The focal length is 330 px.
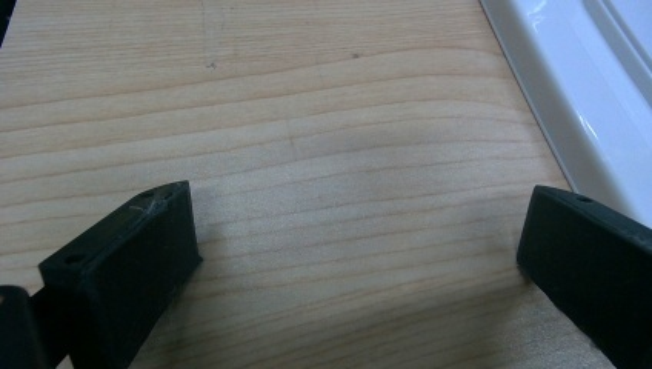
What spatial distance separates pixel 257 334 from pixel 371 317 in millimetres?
31

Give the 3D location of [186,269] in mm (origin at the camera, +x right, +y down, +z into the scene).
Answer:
(-35, 21, 84)

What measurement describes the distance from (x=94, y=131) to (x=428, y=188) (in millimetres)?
114

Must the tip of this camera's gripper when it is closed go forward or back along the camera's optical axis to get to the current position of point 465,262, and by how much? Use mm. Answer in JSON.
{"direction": "back", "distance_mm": 18}

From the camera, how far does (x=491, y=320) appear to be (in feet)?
0.293

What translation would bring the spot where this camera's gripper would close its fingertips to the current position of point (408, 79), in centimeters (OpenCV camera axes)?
(2.1, -4.7, 1.0)

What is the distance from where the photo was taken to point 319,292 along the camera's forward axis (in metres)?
0.092

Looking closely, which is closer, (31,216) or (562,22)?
(31,216)

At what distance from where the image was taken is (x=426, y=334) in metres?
0.088

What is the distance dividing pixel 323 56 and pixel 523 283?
0.102m

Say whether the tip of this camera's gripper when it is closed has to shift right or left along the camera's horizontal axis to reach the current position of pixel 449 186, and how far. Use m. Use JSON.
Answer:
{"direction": "right", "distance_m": 0.030}

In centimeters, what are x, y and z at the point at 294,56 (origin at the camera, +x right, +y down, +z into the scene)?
(-1.2, -5.0, 12.8)

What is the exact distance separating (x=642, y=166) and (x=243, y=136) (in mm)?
125

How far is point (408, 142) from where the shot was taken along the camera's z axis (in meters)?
0.113

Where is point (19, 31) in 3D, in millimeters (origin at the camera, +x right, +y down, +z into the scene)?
(-122, -61, 132)

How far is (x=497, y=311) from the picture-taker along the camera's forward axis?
0.090 meters

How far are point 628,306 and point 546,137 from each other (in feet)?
0.225

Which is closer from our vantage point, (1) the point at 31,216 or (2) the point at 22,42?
(1) the point at 31,216

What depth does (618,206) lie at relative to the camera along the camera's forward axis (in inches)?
3.79

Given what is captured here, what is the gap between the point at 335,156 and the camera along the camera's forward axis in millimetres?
110

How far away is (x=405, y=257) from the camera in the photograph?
9.6 cm

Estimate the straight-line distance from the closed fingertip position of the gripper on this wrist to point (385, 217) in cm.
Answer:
1.5

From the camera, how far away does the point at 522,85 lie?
122mm

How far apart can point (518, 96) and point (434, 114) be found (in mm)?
33

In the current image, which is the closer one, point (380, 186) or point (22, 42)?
point (380, 186)
